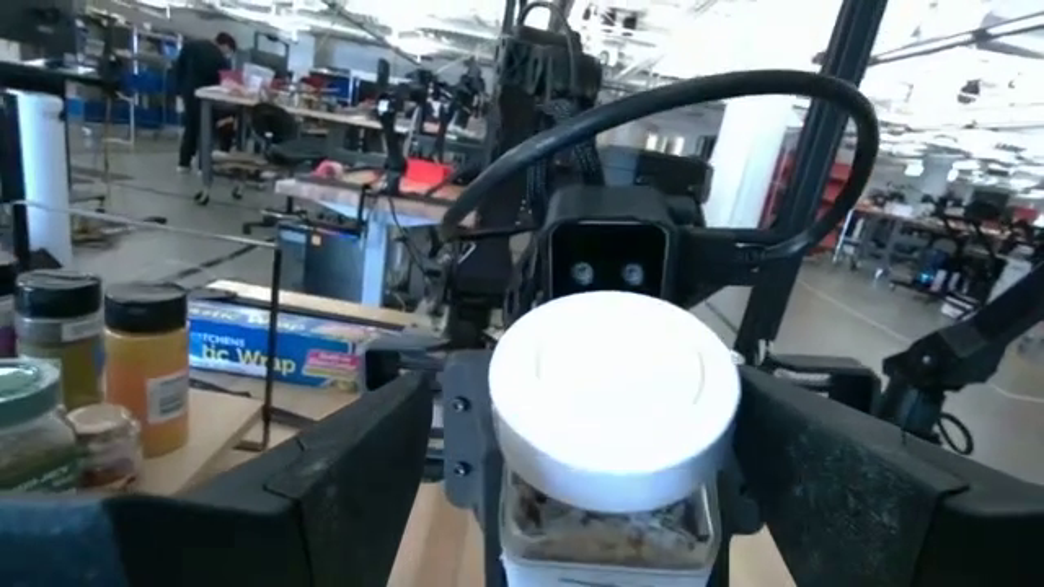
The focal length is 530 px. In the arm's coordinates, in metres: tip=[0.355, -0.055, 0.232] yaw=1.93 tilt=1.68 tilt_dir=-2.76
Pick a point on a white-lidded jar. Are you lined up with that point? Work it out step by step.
White-lidded jar: pixel (614, 380)
Spot straight below the gripper: (574, 390)
Offset right in the image: about 0.003 m
Offset up in the image: about -0.017 m
Image right, in the arm's axes = (cos(yaw), sin(yaw)) = (cos(1.93), sin(1.93)) = (-0.352, 0.936)
Image up, in the arm's axes = (-sin(yaw), cos(yaw)) = (-0.936, -0.352)
Move = offset right * image right + offset up * image up = 0.003 * (-0.352, 0.936) + (-0.017) * (-0.936, -0.352) = (0.015, 0.009) m
New position = tip + move = (0.355, -0.055) + (0.015, 0.009) = (0.370, -0.046) m
Length of the move = sqrt(0.015^2 + 0.009^2) = 0.017 m
Lined up (within 0.02 m)? 0.017 < 0.02, so yes
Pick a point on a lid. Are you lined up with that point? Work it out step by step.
Lid: pixel (147, 307)
Spot straight below the gripper: (574, 390)
Offset right in the image: about -0.236 m
Offset up in the image: about 0.211 m
Image right, in the arm's axes = (cos(yaw), sin(yaw)) = (cos(1.93), sin(1.93)) = (-0.352, 0.936)
Image up, in the arm's axes = (-sin(yaw), cos(yaw)) = (-0.936, -0.352)
Move = offset right * image right + offset up * image up = -0.236 * (-0.352, 0.936) + 0.211 * (-0.936, -0.352) = (-0.114, -0.295) m
New position = tip + move = (0.355, -0.055) + (-0.114, -0.295) = (0.241, -0.350) m
Length of the move = sqrt((-0.114)^2 + (-0.295)^2) = 0.316 m
Lined up (within 0.02 m)? 0.316 >= 0.02, so no
